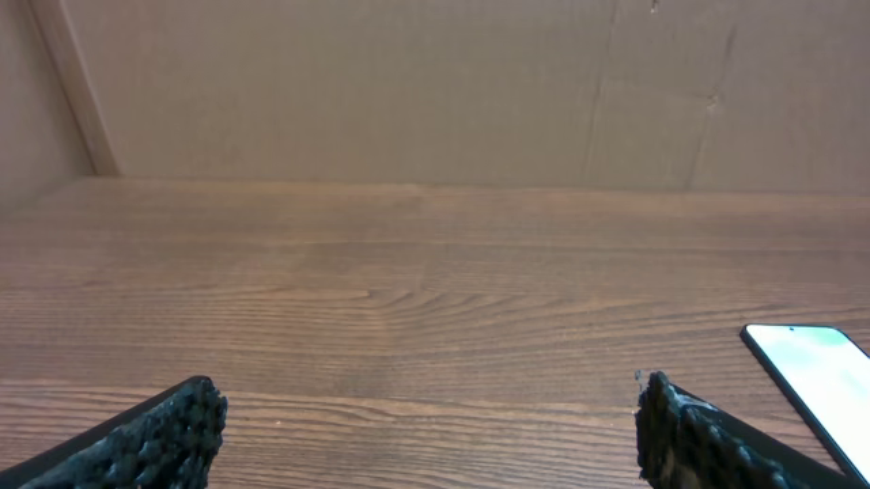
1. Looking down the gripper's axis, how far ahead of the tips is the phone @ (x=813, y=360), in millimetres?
Roughly 182 mm
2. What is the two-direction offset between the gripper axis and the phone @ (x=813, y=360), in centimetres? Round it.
Right by 28 cm, down by 15 cm
